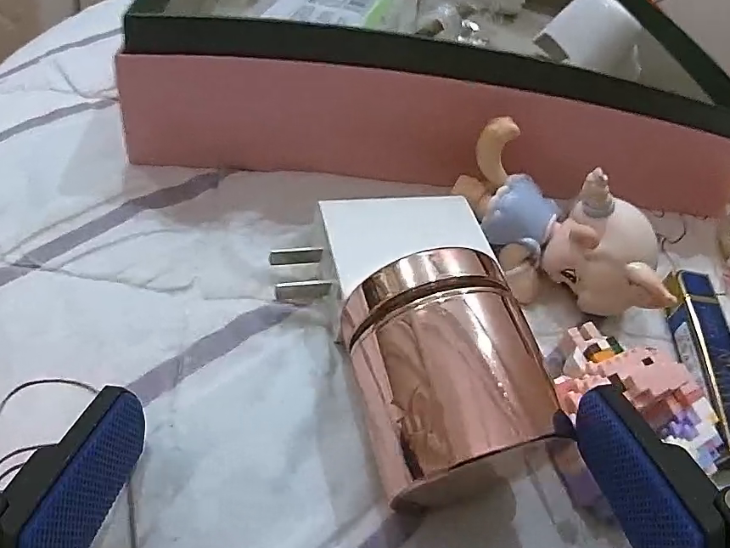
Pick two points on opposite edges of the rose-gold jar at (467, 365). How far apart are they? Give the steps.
True span ≈ 4.1 cm
Edges: (365, 400), (536, 343)
Span in pixels = sqrt((536 - 365)^2 + (400 - 343)^2) = 180 px
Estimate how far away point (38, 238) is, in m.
0.147
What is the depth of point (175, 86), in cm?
16.0
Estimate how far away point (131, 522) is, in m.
0.099
